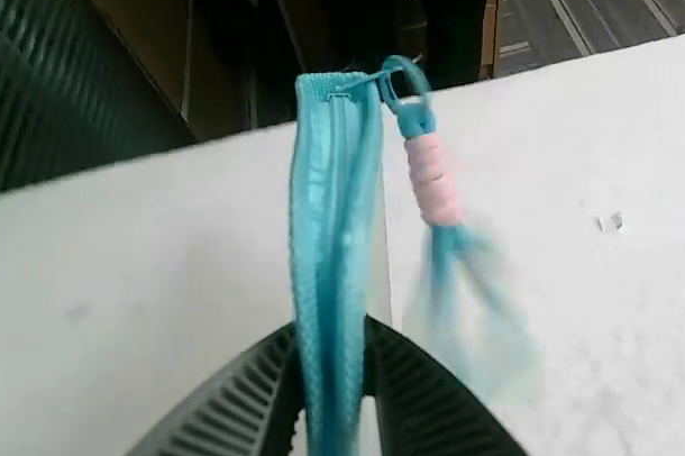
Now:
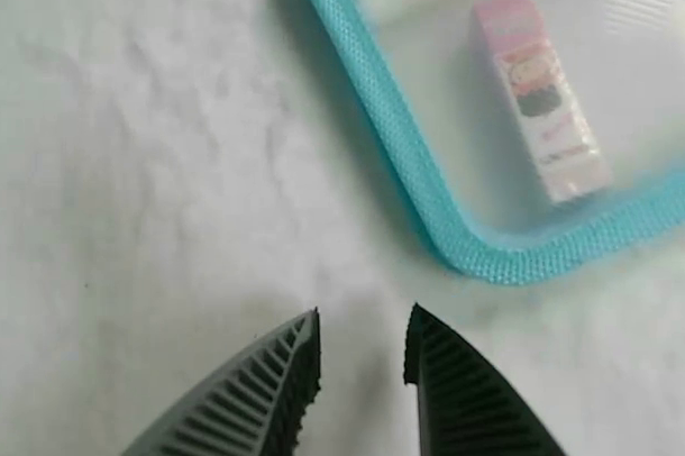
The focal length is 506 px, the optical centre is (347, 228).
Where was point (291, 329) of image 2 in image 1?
on the gripper
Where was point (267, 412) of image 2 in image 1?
on the gripper
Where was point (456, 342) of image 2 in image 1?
on the gripper
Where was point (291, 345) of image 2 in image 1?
on the gripper
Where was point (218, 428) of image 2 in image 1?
on the gripper
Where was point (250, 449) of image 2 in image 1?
on the gripper
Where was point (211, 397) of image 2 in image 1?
on the gripper
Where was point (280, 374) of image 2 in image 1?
on the gripper
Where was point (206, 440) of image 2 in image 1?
on the gripper
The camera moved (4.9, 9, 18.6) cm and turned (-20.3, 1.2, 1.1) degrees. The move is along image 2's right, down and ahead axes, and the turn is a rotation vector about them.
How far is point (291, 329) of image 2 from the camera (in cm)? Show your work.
Same point in image 1: it moves with the camera, so can't triangulate
Estimated depth ≈ 11.9 cm
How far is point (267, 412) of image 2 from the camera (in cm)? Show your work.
Same point in image 1: it moves with the camera, so can't triangulate
Estimated depth ≈ 9.6 cm
